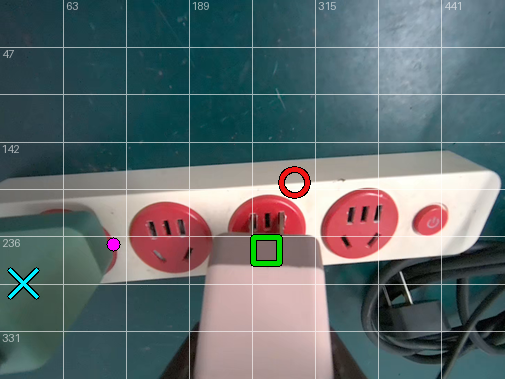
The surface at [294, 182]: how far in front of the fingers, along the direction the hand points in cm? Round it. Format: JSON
{"result_cm": 3}
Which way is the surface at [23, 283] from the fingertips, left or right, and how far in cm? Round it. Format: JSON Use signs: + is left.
{"left_cm": 7}
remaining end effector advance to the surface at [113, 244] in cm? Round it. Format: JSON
{"result_cm": 3}
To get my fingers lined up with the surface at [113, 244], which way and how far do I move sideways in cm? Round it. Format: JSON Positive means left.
{"left_cm": 7}
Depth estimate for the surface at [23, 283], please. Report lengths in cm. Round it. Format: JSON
{"result_cm": 7}
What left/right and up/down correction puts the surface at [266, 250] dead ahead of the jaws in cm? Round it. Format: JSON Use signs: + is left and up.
{"left_cm": 0, "up_cm": 4}
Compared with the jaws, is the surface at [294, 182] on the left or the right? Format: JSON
{"result": "right"}
